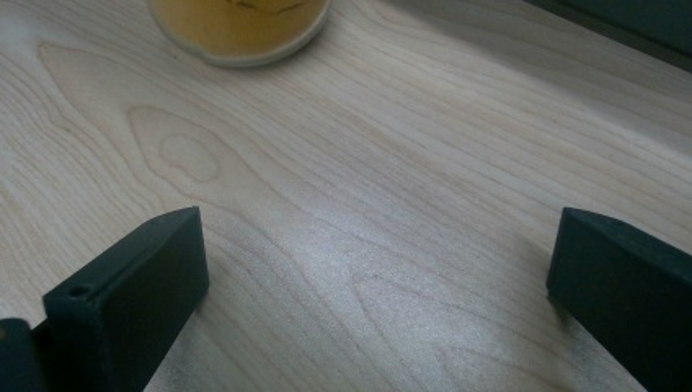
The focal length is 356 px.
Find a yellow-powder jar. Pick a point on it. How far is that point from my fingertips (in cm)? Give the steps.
Where the fingertips would meet: pixel (373, 222), depth: about 11.2 cm
Yellow-powder jar: pixel (239, 24), depth: about 10.6 cm
Forward = object depth - fingertip depth = 10.6 - 11.2 = -0.6 cm
Right of the fingertips: about -4.1 cm
Down from the fingertips: about -6.0 cm
Straight-line distance = sqrt(forward^2 + right^2 + down^2) = sqrt((-0.6)^2 + (-4.1)^2 + (-6.0)^2) = 7.3 cm
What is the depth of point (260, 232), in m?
0.099
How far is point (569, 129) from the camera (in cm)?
11.4
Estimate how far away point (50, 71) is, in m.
0.128
